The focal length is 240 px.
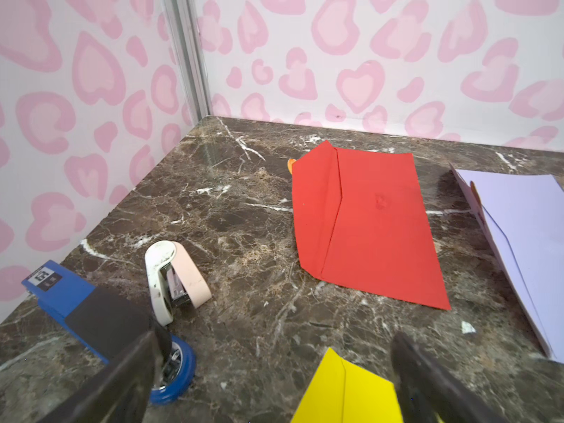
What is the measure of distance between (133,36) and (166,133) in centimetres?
13.5

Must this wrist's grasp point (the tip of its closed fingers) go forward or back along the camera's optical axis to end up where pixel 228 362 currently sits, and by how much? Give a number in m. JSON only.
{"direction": "forward", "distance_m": 0.076}

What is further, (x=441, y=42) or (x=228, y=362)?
(x=441, y=42)

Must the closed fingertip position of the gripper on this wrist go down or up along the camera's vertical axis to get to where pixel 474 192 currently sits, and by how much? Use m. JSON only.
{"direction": "up", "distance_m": 0.066}

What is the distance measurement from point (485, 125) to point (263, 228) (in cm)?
39.4

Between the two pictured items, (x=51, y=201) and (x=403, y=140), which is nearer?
(x=51, y=201)

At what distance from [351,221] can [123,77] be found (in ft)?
1.14

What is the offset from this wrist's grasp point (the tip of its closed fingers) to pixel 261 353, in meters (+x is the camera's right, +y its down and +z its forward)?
(-0.011, 0.049, 0.081)

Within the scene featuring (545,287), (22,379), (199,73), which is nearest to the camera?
(22,379)

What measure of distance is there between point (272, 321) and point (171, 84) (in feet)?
1.31

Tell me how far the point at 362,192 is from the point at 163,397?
262mm

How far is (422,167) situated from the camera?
33.5 centimetres

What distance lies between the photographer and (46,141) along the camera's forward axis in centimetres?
23.9

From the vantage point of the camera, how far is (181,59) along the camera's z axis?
40.3 cm

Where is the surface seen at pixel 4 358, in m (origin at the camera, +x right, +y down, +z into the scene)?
(-0.211, 0.105, 0.169)

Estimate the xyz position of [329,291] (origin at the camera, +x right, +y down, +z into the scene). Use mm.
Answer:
(41, 66, 210)

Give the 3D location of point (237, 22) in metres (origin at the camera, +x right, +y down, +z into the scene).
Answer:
(-0.073, -0.287, 0.380)

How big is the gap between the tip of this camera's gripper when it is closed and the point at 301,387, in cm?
9.3

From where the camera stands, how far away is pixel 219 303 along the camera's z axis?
0.660 feet

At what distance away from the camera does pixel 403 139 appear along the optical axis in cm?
38.6

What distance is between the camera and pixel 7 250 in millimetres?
221

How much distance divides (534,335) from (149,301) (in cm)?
30.5

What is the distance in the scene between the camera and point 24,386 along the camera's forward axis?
158mm

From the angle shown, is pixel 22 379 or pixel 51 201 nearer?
pixel 22 379

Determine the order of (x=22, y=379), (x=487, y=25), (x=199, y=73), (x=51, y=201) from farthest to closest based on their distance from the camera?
(x=199, y=73)
(x=487, y=25)
(x=51, y=201)
(x=22, y=379)

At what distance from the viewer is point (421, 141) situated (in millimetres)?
381

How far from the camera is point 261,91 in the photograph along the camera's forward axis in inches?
17.34
